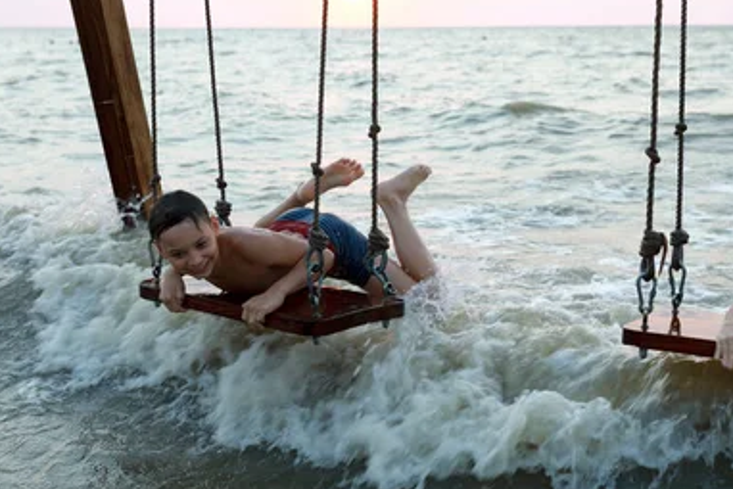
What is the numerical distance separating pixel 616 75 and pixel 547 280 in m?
20.7

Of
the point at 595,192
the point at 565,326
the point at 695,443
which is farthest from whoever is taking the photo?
the point at 595,192

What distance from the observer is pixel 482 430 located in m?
3.67

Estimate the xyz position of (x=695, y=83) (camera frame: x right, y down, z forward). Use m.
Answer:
(6.58, -3.22, 22.25)

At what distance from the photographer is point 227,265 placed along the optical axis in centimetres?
404

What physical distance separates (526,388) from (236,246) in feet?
3.78

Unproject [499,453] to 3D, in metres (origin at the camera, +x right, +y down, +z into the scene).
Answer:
(0.42, 0.66, 3.52)

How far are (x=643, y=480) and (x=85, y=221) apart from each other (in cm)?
486

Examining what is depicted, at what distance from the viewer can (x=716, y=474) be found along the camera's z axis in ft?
11.1

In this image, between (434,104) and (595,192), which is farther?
(434,104)

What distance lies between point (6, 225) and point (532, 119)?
8.91 metres

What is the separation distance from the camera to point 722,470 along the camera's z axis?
339cm

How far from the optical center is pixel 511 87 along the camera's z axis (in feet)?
73.0

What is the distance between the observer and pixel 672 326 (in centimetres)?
329

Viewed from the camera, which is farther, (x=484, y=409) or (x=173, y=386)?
(x=173, y=386)

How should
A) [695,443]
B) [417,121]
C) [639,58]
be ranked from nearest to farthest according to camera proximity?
1. [695,443]
2. [417,121]
3. [639,58]

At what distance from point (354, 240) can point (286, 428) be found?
90 cm

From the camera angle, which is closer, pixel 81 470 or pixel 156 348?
pixel 81 470

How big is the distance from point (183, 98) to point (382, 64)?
49.1ft

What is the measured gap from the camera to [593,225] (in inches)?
298

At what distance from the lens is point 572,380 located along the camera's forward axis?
4.01m

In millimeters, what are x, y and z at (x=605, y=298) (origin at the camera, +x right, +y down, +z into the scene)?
(1170, 263, 5476)

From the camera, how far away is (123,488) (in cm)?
363
